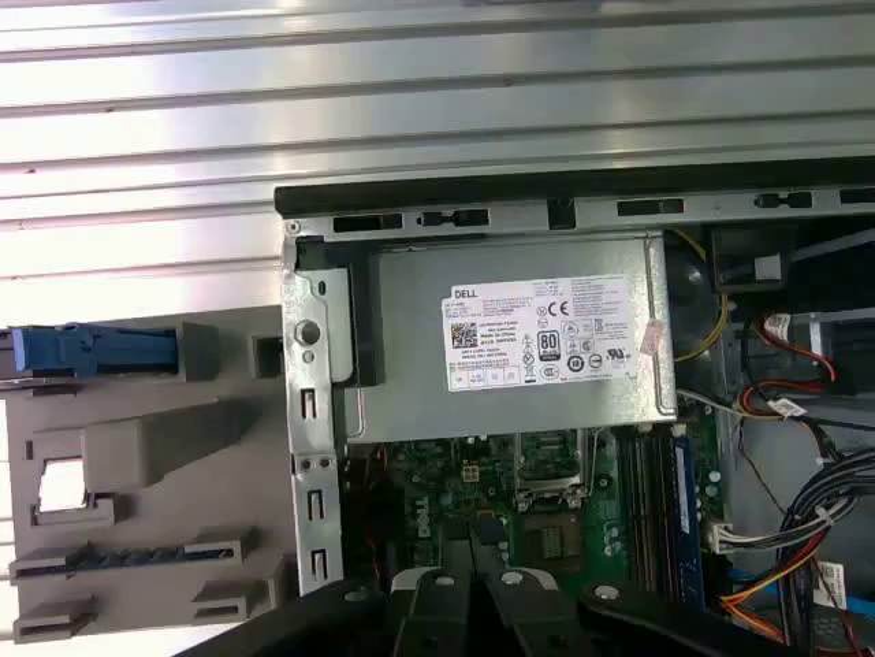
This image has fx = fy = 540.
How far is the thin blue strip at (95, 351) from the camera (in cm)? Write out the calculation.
Actual size ≈ 2.3 cm
Edges: (95, 325), (95, 374)
Size in the image = 374 − 325 = 49 px
Distance = focal length × actual size ÷ size in the image = 540 × 2.3 ÷ 49 = 25.3 cm
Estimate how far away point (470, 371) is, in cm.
22.0
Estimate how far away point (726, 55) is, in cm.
39.5
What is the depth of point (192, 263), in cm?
37.9
